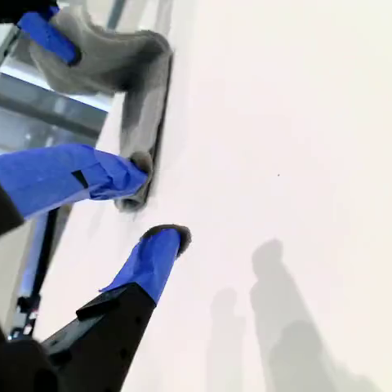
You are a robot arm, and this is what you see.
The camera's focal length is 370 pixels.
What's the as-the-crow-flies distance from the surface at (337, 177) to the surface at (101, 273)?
Approx. 31.3 centimeters.
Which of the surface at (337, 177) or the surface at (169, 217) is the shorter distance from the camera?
The surface at (337, 177).
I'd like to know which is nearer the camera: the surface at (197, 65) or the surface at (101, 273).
The surface at (197, 65).
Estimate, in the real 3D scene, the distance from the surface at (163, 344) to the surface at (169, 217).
Approx. 8.5 centimeters.
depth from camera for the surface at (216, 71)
Approx. 25.6 centimeters.
